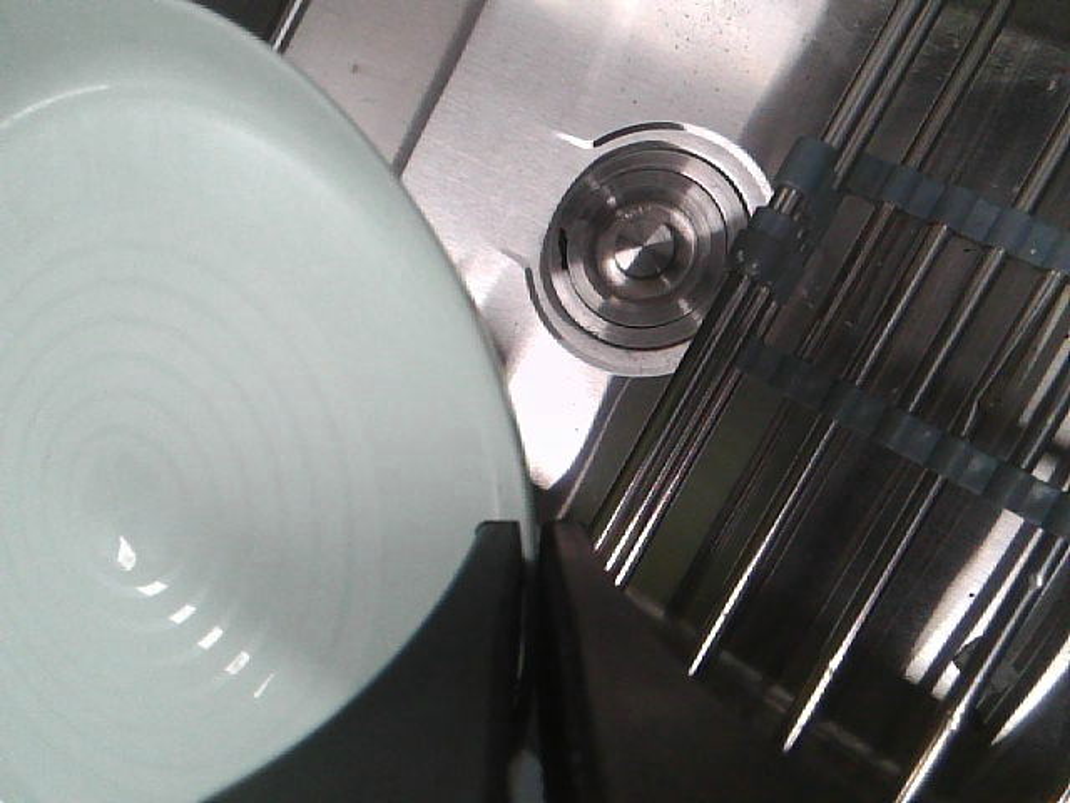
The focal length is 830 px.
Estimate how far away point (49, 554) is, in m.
0.155
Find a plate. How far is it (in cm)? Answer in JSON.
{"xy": [258, 439], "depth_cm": 13.9}
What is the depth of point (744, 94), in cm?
42.4
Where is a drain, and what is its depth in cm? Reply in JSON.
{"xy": [641, 233], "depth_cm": 43.5}
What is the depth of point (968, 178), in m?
0.368
